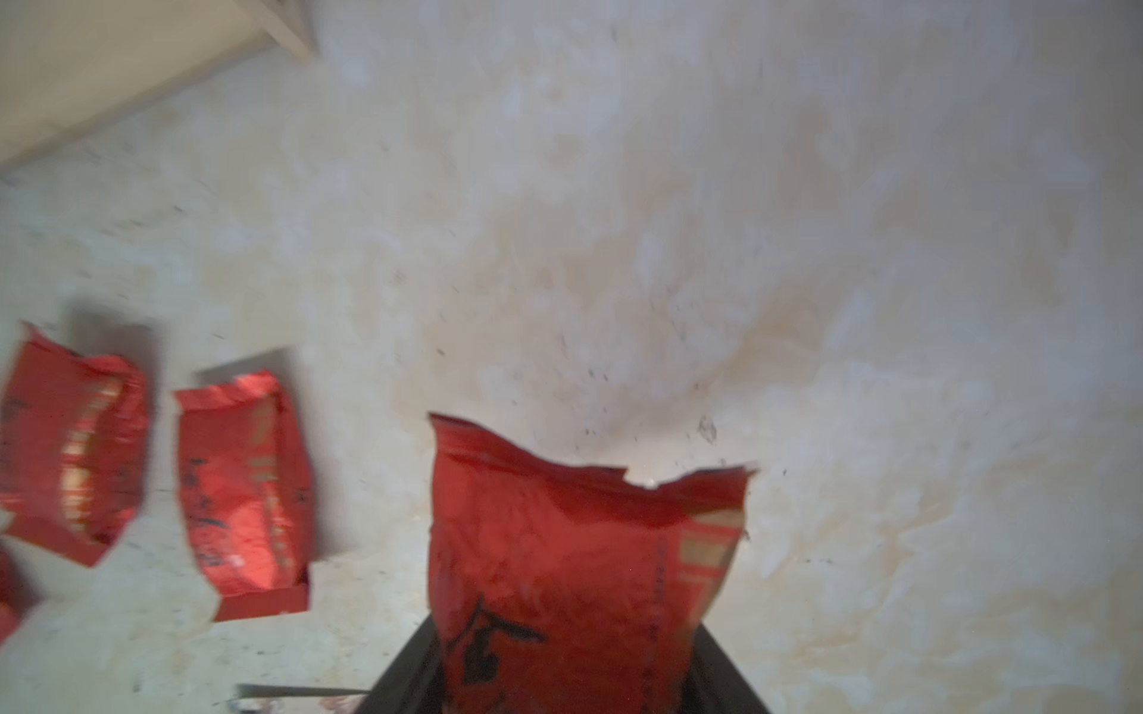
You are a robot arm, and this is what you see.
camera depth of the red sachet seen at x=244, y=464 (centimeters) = 16.6
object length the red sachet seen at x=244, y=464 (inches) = 3.9
